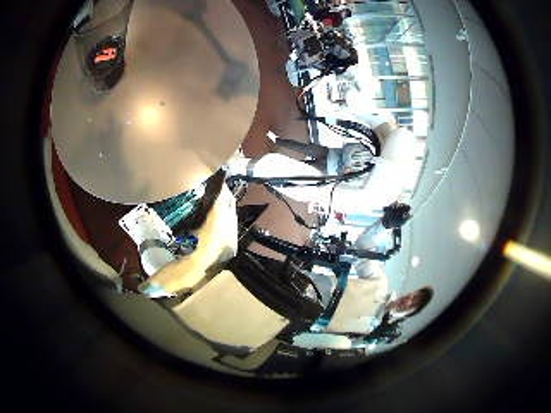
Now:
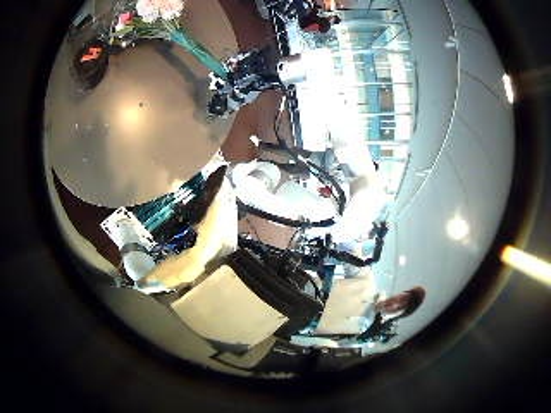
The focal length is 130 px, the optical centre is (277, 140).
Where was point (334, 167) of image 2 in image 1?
[353, 164]
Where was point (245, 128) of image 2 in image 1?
[262, 125]
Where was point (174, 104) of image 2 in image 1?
[195, 101]
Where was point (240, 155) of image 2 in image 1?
[257, 152]
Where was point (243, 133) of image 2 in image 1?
[261, 130]
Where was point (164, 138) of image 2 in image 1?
[186, 135]
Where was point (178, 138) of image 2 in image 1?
[200, 135]
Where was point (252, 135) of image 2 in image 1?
[269, 131]
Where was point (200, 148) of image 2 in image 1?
[222, 145]
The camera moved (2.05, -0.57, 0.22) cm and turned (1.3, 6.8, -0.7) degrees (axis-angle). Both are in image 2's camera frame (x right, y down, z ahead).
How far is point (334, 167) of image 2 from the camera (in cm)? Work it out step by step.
In image 1: (353, 164)
Lens distortion: too large to triangulate
Depth by eye ~ 137.3 cm
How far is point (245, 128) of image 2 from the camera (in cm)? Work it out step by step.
In image 1: (262, 125)
Lens distortion: small
With the camera's turn undone = (262, 125) rotated by (-1.3, -6.8, 0.7) degrees = (246, 127)
Shift in x = 246 - 245 = 1 px, too small to triangulate
Depth by eye ~ 184.0 cm
